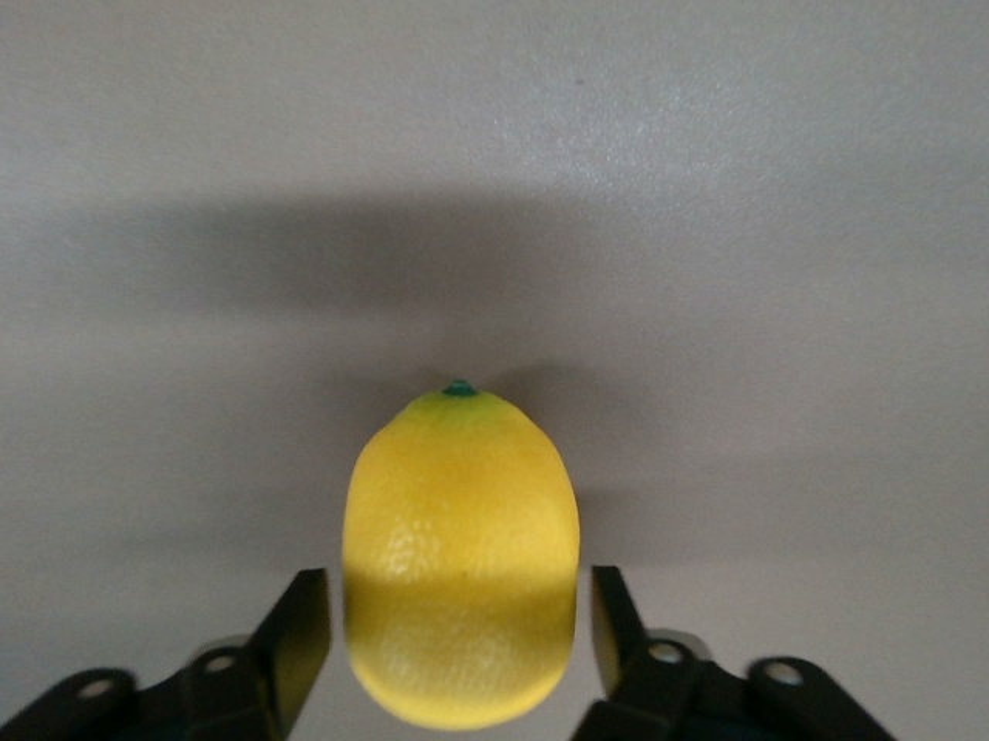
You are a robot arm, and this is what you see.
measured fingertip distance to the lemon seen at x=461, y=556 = 0.046 m
